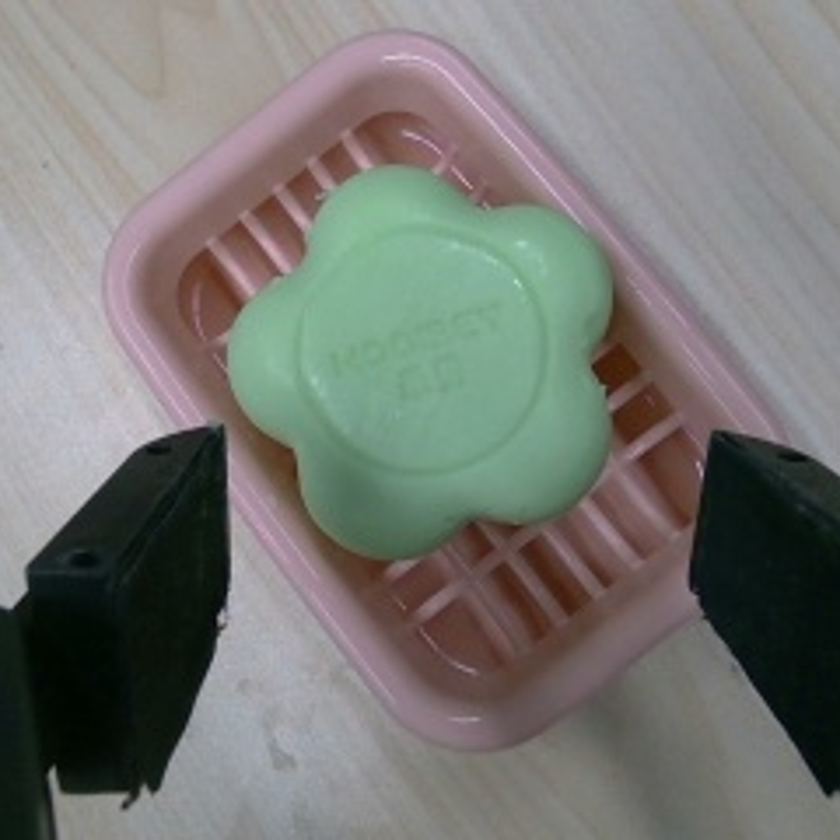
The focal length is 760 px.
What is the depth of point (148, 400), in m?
0.177
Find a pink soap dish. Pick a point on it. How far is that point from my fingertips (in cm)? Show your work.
Where the fingertips would meet: at (447, 463), depth ≈ 11.2 cm
Pink soap dish: at (484, 631), depth ≈ 14.8 cm
Forward = object depth − fingertip depth = 14.8 − 11.2 = 3.6 cm
Right of the fingertips ≈ 1.0 cm
Down from the fingertips ≈ 3.5 cm
Total distance = √(forward² + right² + down²) = √(3.6² + 1.0² + 3.5²) = 5.1 cm
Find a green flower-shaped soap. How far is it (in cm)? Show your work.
Position in the image: (411, 348)
Opposite edges: (414, 555), (423, 174)
Apparent size = √((423 − 414)² + (555 − 174)²) = 381 px
Actual size ≈ 6.2 cm
Distance = focal length × actual size / apparent size = 760 × 6.2 / 381 = 12.4 cm
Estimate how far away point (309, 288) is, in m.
0.122
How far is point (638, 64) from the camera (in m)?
0.170
